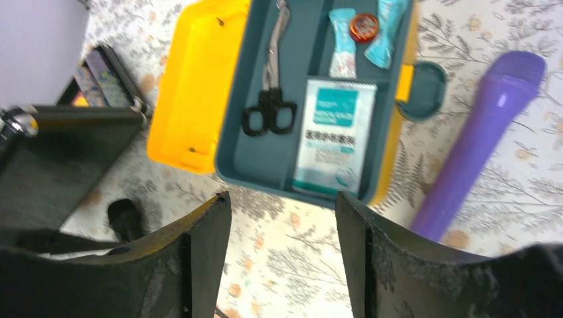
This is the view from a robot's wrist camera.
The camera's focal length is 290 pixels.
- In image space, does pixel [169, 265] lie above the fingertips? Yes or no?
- no
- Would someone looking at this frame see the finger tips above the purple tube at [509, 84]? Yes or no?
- no
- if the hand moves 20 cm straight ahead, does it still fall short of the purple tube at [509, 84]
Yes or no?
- no
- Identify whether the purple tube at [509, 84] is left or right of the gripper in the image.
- right
